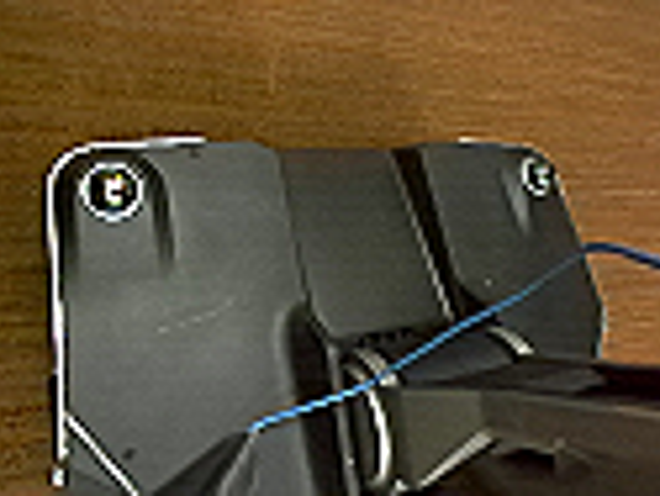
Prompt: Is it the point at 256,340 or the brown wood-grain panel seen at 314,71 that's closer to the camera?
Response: The point at 256,340.

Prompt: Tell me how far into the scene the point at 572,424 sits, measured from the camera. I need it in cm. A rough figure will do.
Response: Approx. 26cm.

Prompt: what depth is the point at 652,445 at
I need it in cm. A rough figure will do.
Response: Approx. 22cm.

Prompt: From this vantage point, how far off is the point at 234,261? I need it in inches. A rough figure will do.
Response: Approx. 19in.

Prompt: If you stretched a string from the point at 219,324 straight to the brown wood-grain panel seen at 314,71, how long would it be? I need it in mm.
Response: Approx. 452mm.

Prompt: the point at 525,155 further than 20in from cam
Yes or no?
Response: Yes.

